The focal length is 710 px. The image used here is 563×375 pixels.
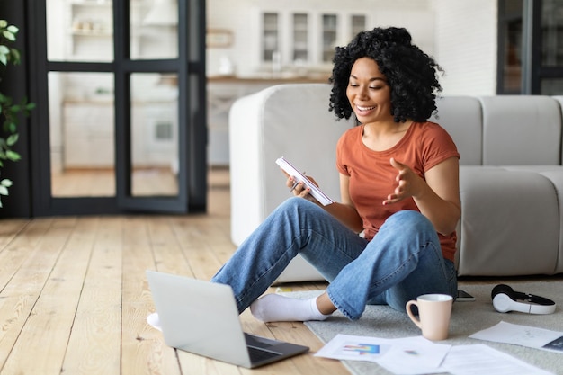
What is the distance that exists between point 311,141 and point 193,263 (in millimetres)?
803

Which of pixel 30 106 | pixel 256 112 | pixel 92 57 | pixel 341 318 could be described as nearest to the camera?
pixel 341 318

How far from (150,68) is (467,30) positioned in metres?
5.55

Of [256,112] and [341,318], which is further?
[256,112]

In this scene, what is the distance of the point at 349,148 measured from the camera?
6.76 ft

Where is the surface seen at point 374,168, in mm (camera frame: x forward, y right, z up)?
(1963, 257, 52)

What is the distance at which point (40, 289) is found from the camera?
2520 millimetres

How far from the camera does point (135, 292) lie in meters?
2.47

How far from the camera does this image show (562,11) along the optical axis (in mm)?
4621

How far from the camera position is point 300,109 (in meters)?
2.62

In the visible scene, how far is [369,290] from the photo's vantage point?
1760 millimetres

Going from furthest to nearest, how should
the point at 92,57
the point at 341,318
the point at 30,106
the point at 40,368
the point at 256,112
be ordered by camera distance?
the point at 92,57
the point at 30,106
the point at 256,112
the point at 341,318
the point at 40,368

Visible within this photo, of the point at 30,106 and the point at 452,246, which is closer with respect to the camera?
the point at 452,246

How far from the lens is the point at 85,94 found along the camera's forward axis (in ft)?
15.2

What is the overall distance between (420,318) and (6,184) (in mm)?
2469

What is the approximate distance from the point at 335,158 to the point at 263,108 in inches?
12.8

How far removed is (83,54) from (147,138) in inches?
26.4

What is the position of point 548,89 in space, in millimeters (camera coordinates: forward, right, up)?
(4598, 1727, 635)

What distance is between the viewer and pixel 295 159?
8.61ft

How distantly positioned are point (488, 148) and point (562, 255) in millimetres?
577

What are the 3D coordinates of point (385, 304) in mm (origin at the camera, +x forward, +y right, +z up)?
(2170, 317, -357)

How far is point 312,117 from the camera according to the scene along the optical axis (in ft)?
8.62

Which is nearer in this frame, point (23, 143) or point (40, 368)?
point (40, 368)
